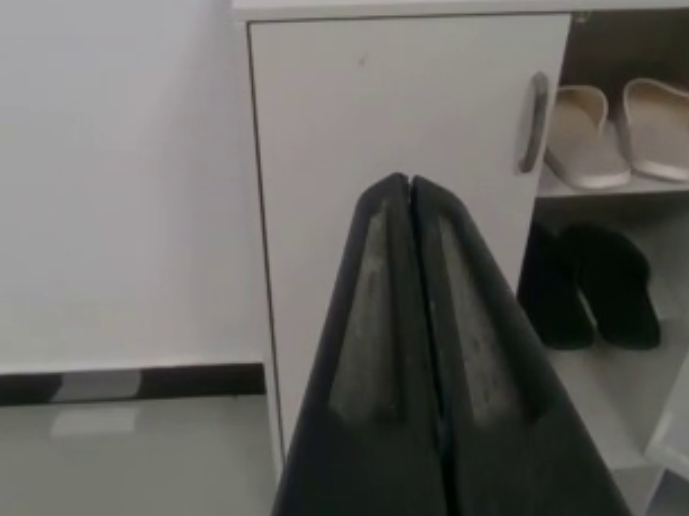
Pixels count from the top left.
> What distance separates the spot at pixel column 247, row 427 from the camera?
Roughly 45.3 in from the viewpoint.
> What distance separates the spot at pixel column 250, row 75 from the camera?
Roughly 22.3 in from the viewpoint.
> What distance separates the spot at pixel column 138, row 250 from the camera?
Roughly 39.6 in from the viewpoint.
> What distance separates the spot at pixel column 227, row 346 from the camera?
Roughly 45.2 in from the viewpoint.
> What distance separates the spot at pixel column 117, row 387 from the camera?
Roughly 45.8 in from the viewpoint.
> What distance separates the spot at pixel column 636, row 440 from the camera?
Roughly 40.0 in from the viewpoint.
